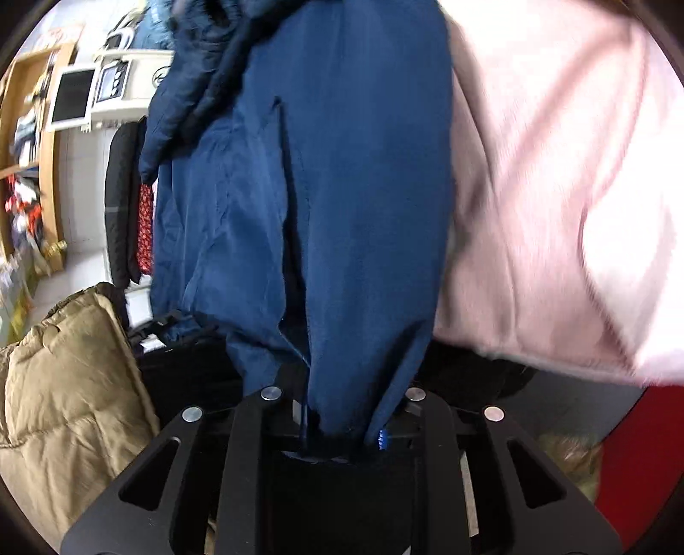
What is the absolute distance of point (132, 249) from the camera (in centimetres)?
66.2

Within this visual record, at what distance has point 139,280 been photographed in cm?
70.0

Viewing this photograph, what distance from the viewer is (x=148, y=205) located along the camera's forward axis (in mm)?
673

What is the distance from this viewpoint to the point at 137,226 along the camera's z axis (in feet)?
2.176

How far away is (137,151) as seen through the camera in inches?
22.95

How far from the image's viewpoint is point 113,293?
368 mm

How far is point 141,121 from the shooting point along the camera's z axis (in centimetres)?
57.4

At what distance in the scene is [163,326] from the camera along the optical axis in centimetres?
35.7
